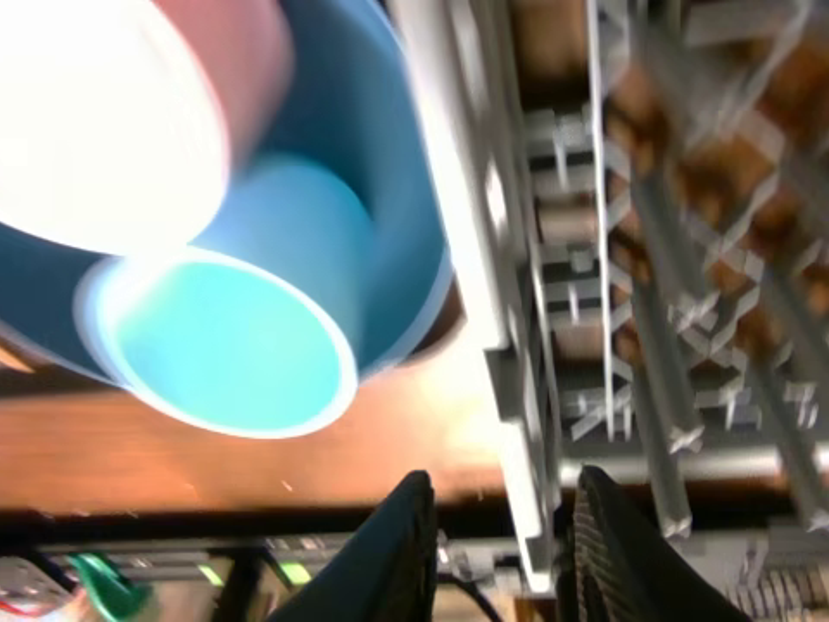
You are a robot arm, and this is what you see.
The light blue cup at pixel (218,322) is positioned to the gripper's left.
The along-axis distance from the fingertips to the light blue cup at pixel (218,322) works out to 104 millimeters.
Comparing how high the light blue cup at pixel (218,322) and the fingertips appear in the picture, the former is higher.
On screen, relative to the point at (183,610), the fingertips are higher.
